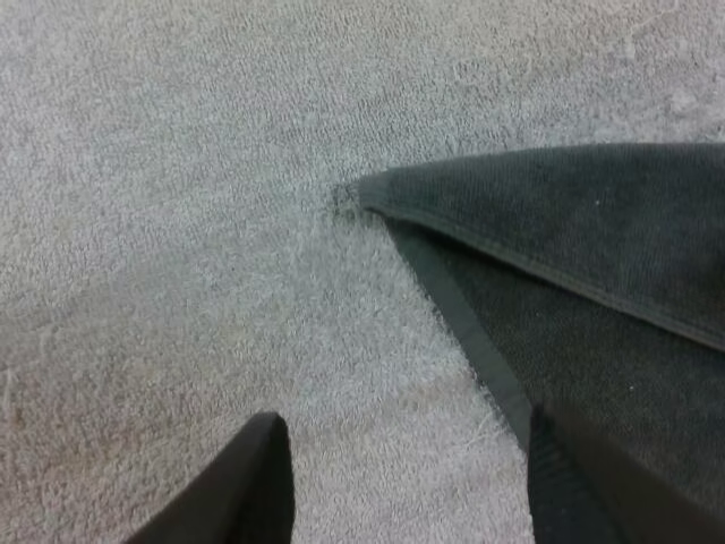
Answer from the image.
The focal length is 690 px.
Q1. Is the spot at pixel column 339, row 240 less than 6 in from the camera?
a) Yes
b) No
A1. b

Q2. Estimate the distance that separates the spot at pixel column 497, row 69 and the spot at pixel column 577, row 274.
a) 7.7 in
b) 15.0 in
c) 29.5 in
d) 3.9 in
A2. d

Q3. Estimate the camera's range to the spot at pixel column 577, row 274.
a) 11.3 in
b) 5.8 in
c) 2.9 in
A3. a

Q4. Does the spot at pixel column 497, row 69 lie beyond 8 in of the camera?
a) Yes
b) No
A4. a

